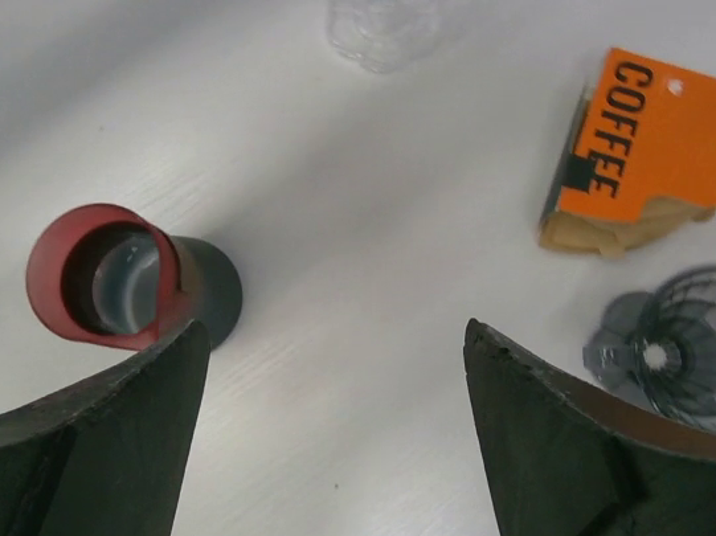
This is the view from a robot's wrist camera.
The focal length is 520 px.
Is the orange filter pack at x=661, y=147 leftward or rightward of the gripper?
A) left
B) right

B

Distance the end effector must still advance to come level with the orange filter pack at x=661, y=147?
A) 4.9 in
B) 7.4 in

B

